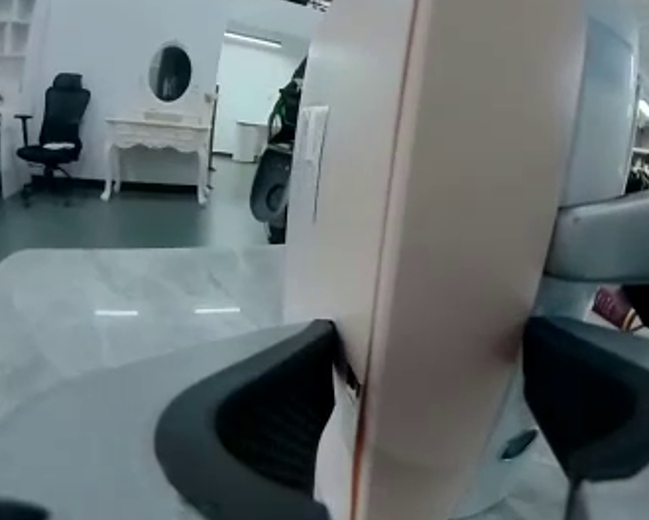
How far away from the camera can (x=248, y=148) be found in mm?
5329

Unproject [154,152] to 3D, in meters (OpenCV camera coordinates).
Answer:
(-1.838, -0.993, 3.008)

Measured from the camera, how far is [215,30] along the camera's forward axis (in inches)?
105.57

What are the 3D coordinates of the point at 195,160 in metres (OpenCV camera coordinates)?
(-1.436, -0.987, 3.185)

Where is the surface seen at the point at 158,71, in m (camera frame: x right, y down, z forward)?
(-1.838, -1.734, 2.666)

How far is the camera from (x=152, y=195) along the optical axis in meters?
3.037

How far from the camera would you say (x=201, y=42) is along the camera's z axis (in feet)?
8.796

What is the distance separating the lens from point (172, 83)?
108.83 inches

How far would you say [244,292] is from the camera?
45.3 centimetres

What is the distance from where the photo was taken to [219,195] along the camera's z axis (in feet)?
11.139

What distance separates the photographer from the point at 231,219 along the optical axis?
2813 millimetres

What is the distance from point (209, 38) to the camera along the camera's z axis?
8.842 ft
